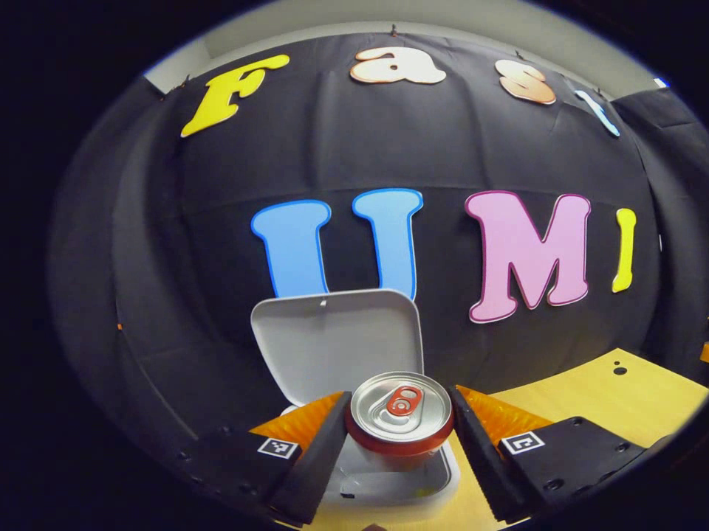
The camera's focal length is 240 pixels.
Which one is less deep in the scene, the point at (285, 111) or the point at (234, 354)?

The point at (285, 111).

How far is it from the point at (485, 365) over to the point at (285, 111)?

85.5 cm.

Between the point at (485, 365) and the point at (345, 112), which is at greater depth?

The point at (485, 365).

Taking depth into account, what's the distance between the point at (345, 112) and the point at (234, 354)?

68.4 cm.

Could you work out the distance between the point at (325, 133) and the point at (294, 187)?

14.7 cm.

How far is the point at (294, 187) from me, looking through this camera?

43.9 cm.

